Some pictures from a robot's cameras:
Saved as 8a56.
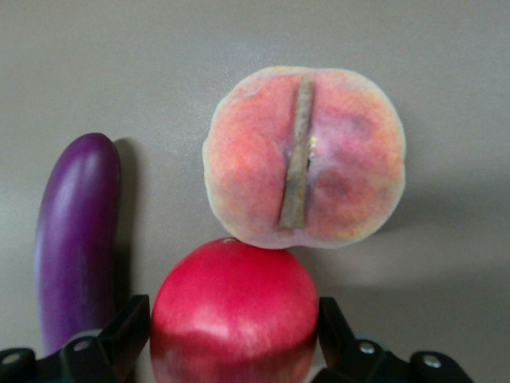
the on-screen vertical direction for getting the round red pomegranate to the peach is up
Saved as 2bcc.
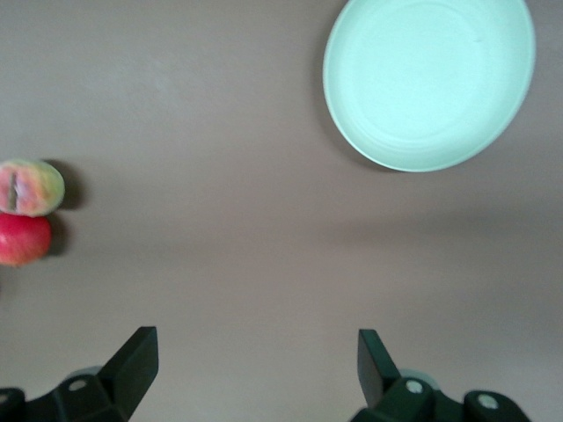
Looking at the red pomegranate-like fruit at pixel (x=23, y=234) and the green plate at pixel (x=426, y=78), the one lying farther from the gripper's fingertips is the red pomegranate-like fruit.
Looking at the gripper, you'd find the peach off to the left in this shot.
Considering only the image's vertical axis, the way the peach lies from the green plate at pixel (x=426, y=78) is down.
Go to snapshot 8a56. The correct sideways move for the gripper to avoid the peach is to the left.
